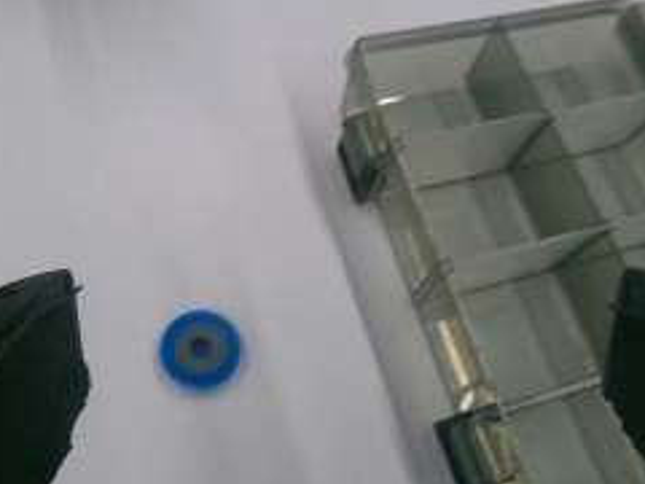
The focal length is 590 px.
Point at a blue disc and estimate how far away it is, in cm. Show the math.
Position in the image: (200, 350)
Endpoints: (165, 331), (235, 366)
Apparent span = √((235 − 165)² + (366 − 331)²) = 78 px
Actual span ≈ 2.8 cm
Distance = focal length × actual span ÷ apparent span = 590 × 2.8 ÷ 78 = 21.2 cm
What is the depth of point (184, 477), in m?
0.201
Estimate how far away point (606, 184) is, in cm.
26.3
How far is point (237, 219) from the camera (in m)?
0.239
